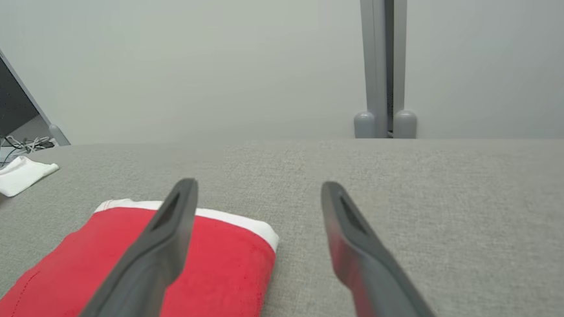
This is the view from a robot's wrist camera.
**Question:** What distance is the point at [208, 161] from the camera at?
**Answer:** It's about 0.356m away.

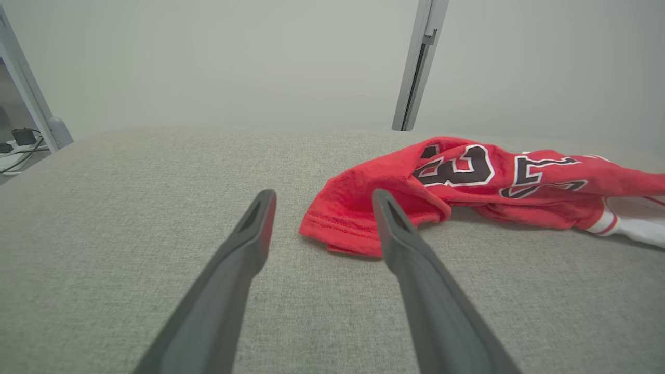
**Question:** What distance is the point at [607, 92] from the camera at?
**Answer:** It's about 0.674m away.

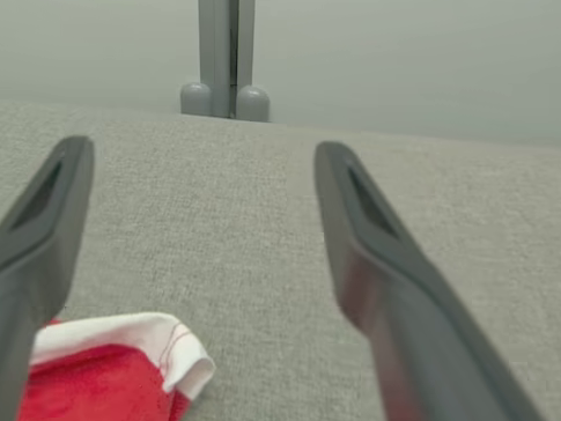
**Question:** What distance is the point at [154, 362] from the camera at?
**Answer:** It's about 0.205m away.

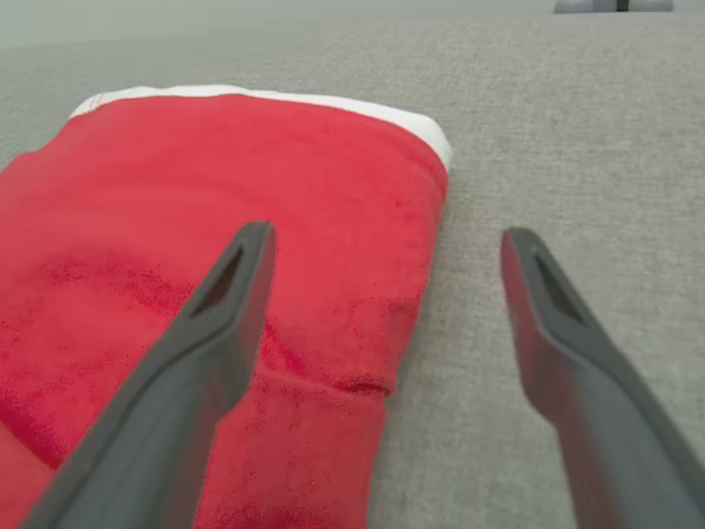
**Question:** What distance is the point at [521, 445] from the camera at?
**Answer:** It's about 0.136m away.

